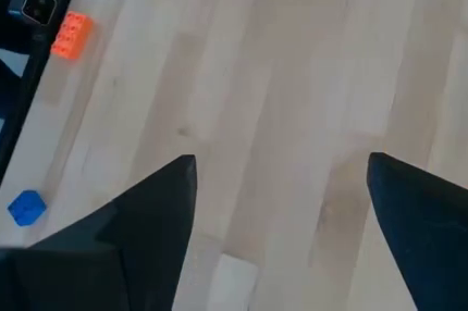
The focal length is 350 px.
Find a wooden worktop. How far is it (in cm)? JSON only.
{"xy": [336, 61], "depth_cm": 41.6}
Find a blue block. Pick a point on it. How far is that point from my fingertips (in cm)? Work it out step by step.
Where the fingertips would meet: at (282, 172), depth ≈ 10.9 cm
Blue block: at (27, 207), depth ≈ 44.2 cm
Ahead = object depth − fingertip depth = 44.2 − 10.9 = 33.3 cm
Right of the fingertips ≈ -28.9 cm
Down from the fingertips ≈ 10.1 cm
Straight-line distance = √(ahead² + right² + down²) = √(33.3² + (-28.9)² + 10.1²) = 45.2 cm
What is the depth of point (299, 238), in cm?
38.4
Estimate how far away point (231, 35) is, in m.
0.45
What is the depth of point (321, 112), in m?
0.41
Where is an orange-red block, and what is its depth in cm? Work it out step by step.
Position in the image: (71, 35)
Edge pixels: (63, 57), (82, 15)
Span in pixels = √((82 − 63)² + (57 − 15)²) = 46 px
Physical span ≈ 6.5 cm
Depth = focal length × physical span / span in pixels = 350 × 6.5 / 46 = 49.5 cm
